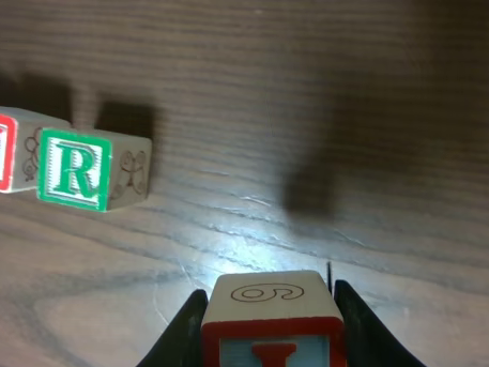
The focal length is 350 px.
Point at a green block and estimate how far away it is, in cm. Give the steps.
Location: (74, 177)
Endpoints: (70, 206), (78, 131)
Apparent size = √((78 − 70)² + (206 − 131)²) = 75 px
Physical size ≈ 2.8 cm
Depth = focal length × physical size ÷ apparent size = 350 × 2.8 ÷ 75 = 13.1 cm
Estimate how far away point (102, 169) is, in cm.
12.5
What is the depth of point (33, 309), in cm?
17.7
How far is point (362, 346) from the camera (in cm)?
6.5
